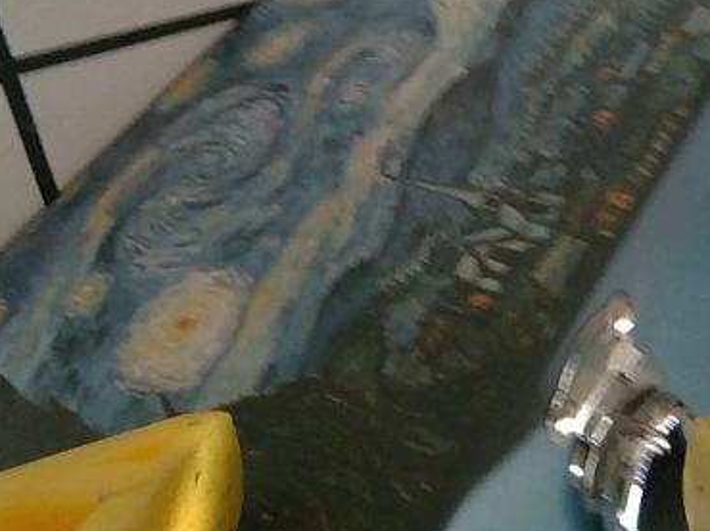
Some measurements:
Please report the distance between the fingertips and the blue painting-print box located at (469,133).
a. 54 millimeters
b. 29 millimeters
a
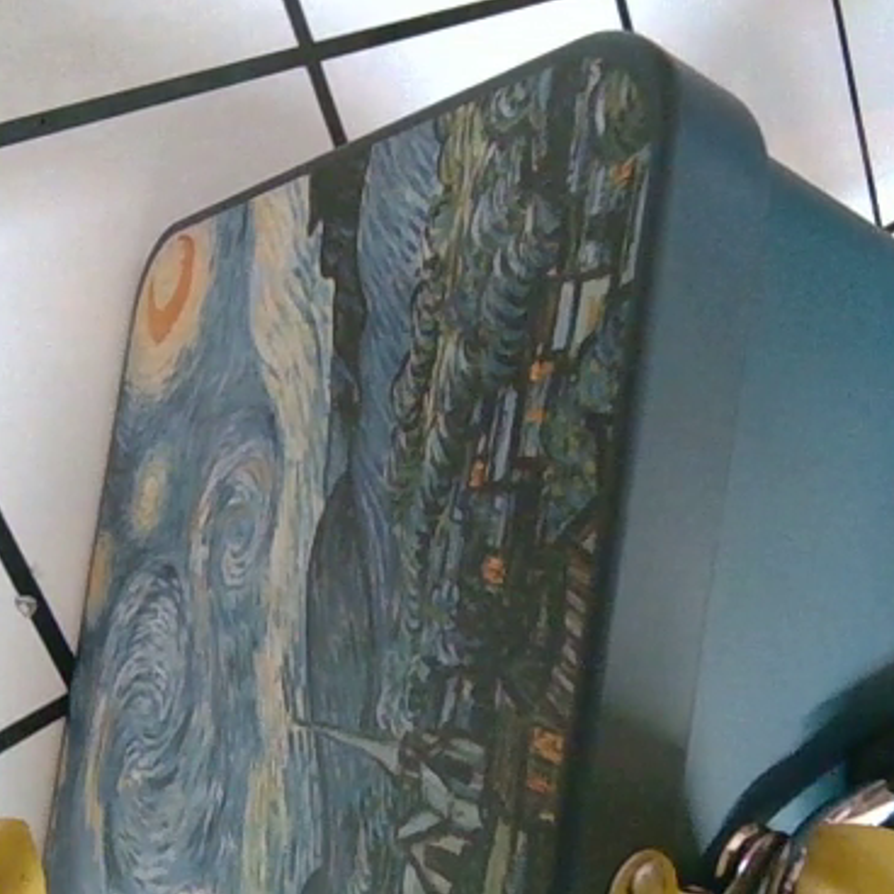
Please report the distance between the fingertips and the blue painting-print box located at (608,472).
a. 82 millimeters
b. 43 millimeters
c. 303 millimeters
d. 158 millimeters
b
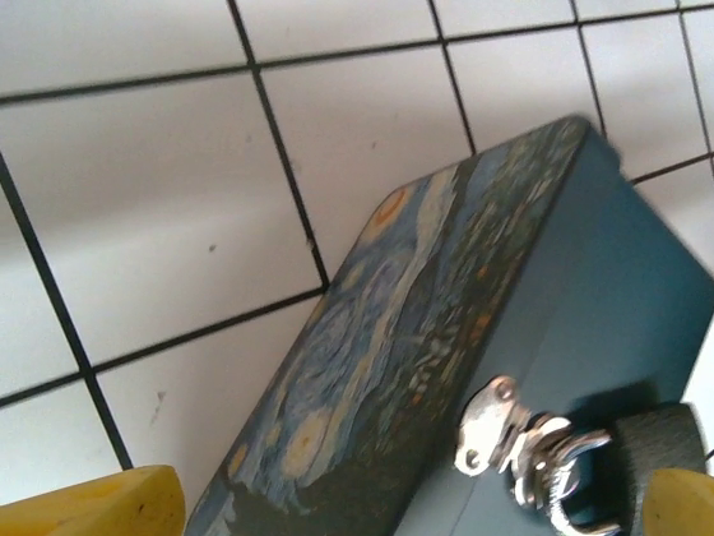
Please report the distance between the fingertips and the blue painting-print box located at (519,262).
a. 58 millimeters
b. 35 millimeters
a
